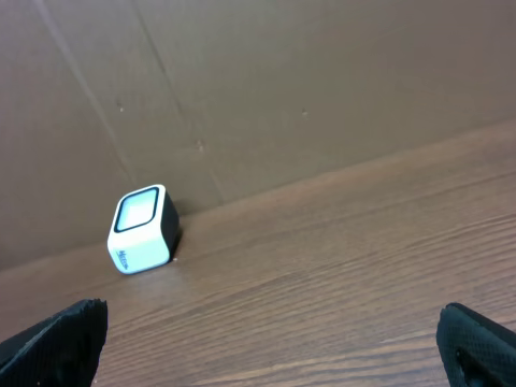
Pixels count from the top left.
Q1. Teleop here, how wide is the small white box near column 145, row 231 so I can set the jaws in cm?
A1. Probably around 11.2 cm.

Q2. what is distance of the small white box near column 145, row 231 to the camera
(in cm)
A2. Approximately 51.1 cm.

